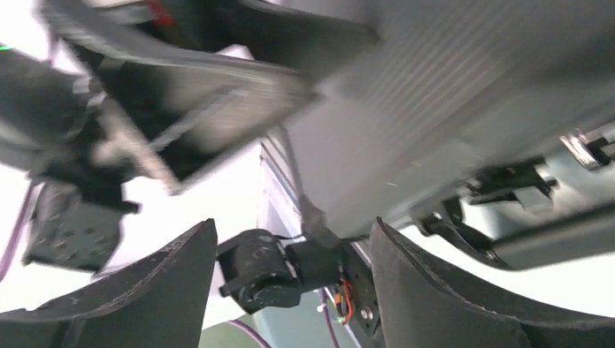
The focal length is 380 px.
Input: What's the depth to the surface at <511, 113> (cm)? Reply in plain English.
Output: Somewhere near 14.9 centimeters.
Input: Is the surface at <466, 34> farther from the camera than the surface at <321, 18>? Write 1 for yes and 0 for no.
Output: 0
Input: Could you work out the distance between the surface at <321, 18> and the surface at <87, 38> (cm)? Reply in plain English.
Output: Close to 12.4 centimeters.
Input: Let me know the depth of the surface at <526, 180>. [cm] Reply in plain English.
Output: Estimated at 21.2 centimeters.
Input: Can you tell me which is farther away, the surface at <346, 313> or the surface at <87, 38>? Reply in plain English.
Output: The surface at <346, 313>, it's more distant.
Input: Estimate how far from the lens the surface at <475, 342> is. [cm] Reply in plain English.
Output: Somewhere near 6.4 centimeters.
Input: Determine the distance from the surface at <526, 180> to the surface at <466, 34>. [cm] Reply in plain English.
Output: Best guess: 9.7 centimeters.
